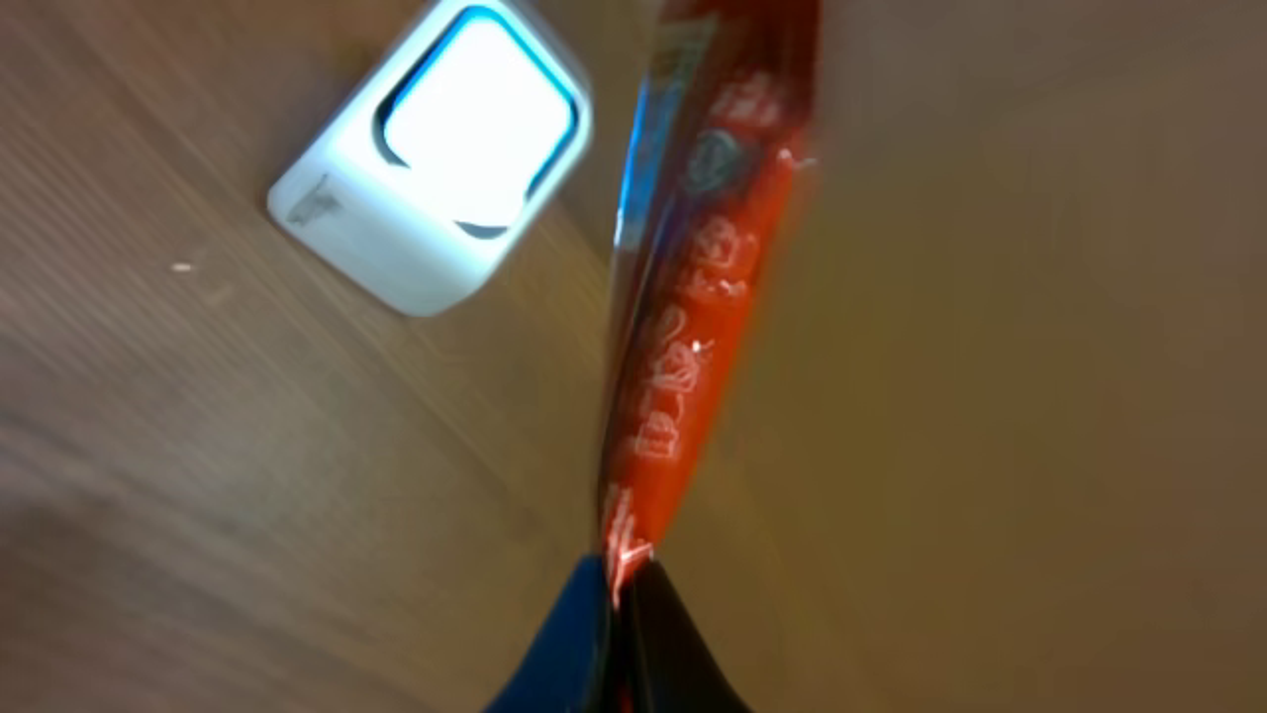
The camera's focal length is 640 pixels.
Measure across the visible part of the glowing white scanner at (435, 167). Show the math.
Real span ≈ 14.2 cm
Edge pixels: (347, 272), (548, 37)
Span in the image = √((548 − 347)² + (272 − 37)²) = 309 px
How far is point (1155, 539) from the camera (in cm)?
37.7
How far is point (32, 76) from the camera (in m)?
0.232
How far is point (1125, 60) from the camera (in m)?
0.240
